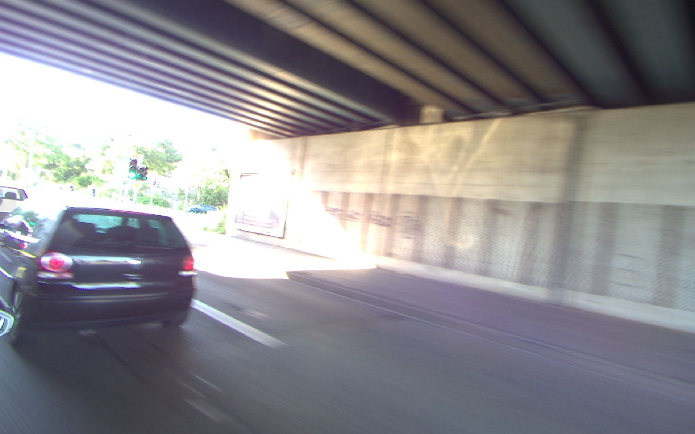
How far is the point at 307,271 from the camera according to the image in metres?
9.77

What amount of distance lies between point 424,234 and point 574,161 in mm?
4253

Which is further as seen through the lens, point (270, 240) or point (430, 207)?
point (270, 240)

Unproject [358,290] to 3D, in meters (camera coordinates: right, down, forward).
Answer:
(0.25, 1.60, 8.04)

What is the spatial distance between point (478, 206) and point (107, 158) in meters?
65.0

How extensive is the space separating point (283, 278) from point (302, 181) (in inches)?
250

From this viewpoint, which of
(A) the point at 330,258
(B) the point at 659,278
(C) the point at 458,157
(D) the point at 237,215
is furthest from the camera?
(D) the point at 237,215

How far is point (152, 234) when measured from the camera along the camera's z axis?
372 cm

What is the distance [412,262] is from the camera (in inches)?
437

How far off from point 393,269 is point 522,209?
4.25m

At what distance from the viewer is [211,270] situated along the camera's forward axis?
8.90 metres

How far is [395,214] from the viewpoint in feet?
38.3

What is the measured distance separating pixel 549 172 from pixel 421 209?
357 cm

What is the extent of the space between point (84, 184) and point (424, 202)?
7020cm

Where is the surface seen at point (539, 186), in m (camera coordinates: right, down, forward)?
(4.79, -0.74, 8.93)

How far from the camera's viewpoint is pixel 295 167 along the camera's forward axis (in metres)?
15.2

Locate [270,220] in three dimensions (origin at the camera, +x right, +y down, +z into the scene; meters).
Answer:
(-3.40, 0.15, 15.79)

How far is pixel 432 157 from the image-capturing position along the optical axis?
10978 millimetres

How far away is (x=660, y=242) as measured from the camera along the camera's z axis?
7.36m

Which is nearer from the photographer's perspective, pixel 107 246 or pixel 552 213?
pixel 107 246

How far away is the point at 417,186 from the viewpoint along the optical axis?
36.9ft

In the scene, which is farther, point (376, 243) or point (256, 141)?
point (256, 141)

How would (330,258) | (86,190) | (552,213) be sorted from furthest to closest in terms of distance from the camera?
(86,190)
(330,258)
(552,213)
